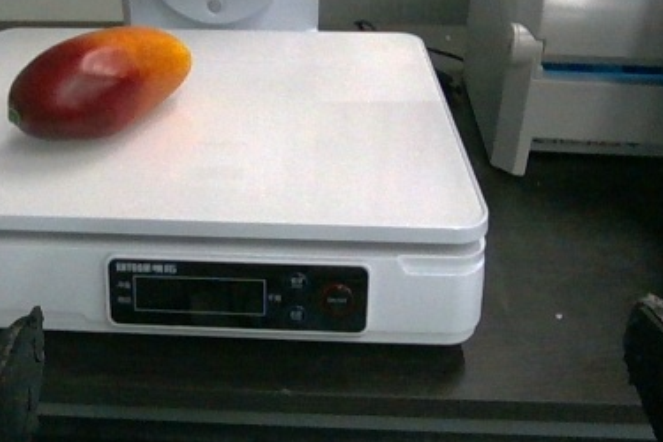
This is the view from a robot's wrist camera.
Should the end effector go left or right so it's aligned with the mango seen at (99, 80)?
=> The lateral correction needed for the mango seen at (99, 80) is to the left.
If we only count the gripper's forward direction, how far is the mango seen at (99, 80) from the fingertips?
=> Along the gripper's pointing direction, the mango seen at (99, 80) lies ahead of the fingertips by 29.5 centimeters.
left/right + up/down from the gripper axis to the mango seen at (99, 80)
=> To center the mango seen at (99, 80) on the tool axis, the gripper moves 10.3 centimeters to the left and 8.4 centimeters down.
